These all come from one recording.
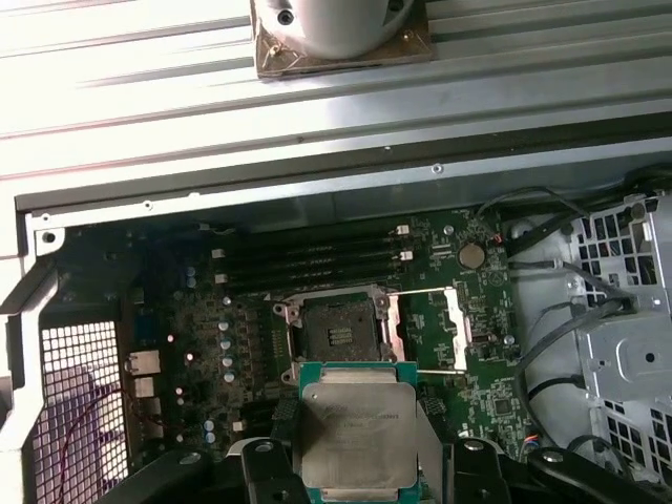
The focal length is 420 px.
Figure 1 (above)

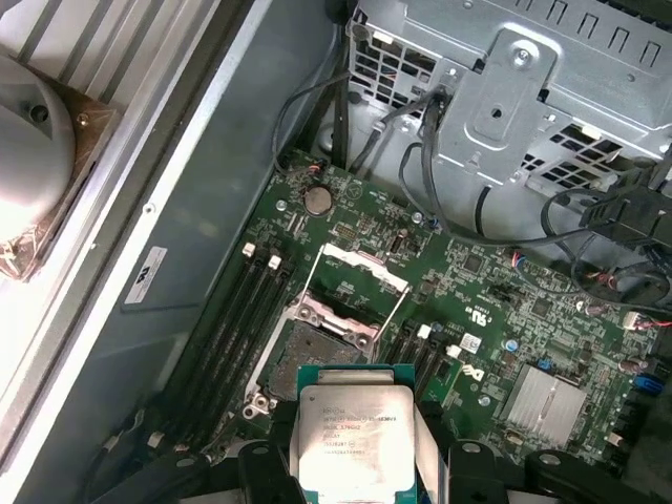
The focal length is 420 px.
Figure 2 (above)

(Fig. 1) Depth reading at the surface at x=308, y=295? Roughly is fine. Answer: 34 cm
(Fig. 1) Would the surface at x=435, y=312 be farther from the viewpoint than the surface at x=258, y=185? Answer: yes
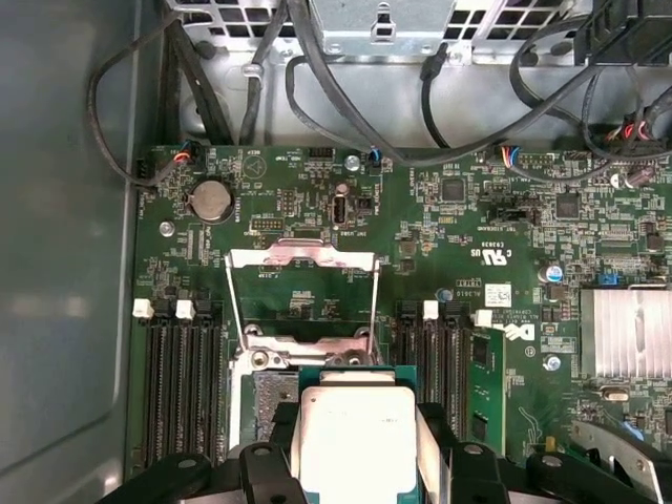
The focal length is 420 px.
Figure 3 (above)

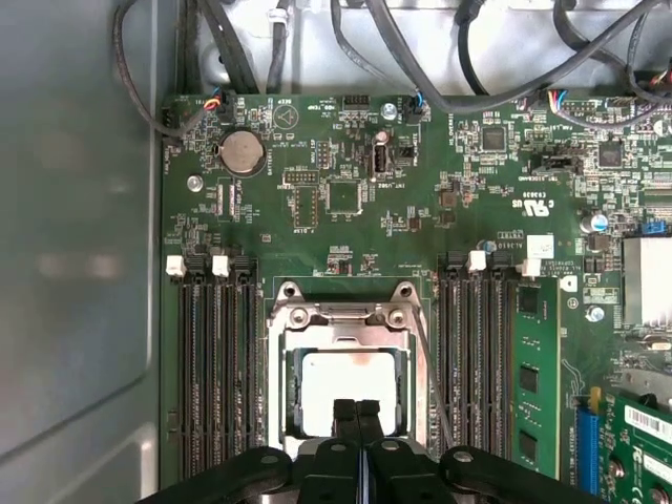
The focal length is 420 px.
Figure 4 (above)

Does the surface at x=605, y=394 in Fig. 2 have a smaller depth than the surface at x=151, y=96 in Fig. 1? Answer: yes
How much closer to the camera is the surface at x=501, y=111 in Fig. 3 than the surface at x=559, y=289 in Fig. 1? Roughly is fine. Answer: 12 cm
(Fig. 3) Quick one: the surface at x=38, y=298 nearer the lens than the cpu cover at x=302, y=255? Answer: yes
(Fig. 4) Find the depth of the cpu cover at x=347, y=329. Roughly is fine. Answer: 19 cm
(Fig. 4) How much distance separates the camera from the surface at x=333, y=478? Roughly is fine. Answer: 10 cm
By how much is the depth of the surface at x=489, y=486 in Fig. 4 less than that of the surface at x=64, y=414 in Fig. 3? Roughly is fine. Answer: 7 cm
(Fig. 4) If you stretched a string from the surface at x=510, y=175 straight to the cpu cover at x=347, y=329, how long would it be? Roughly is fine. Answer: 11 cm
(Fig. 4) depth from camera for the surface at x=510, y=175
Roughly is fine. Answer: 20 cm
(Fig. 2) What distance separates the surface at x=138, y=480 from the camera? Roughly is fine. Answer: 10 cm
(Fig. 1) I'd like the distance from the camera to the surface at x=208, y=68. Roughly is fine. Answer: 39 cm
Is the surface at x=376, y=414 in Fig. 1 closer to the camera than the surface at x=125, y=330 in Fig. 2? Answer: yes
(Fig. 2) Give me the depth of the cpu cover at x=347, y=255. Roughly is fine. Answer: 31 cm
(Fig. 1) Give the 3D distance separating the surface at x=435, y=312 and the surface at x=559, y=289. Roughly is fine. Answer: 11 cm
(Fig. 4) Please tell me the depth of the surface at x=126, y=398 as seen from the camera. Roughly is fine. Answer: 17 cm
